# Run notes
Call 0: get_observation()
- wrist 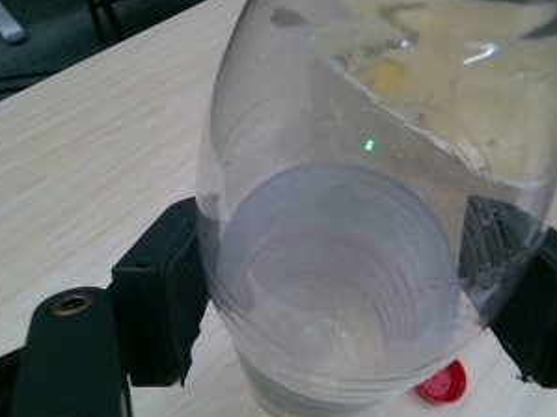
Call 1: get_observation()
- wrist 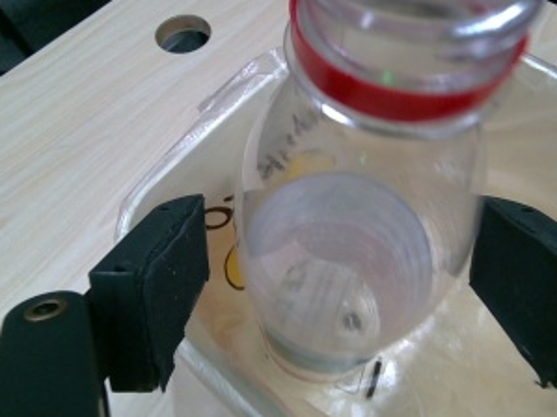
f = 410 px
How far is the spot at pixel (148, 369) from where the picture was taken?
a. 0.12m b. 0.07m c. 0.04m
b.

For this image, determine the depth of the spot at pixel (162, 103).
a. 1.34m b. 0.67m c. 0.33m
c.

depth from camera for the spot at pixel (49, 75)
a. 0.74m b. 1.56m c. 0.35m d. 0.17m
c.

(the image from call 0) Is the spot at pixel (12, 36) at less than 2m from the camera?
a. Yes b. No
a.

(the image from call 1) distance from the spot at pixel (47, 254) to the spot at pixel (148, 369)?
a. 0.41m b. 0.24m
b.

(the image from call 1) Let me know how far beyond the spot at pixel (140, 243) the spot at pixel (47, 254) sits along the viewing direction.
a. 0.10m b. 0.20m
b.

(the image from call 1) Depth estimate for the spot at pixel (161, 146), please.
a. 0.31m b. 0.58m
a.

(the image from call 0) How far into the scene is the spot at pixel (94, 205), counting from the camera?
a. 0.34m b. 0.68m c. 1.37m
a.

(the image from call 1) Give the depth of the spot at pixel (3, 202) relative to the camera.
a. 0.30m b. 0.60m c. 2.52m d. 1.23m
a.

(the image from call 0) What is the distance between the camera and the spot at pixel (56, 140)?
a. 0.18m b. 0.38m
b.

